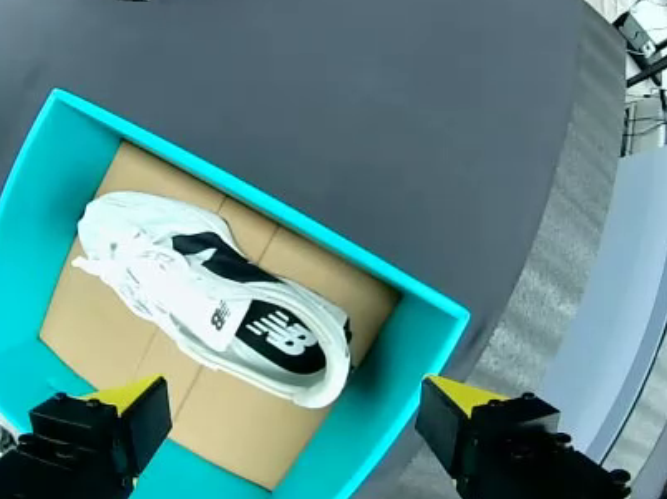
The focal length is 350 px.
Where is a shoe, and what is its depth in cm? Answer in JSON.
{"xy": [168, 256], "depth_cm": 26.2}
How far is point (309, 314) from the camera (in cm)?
27.0
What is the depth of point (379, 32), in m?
0.360
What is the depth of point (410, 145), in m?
0.360
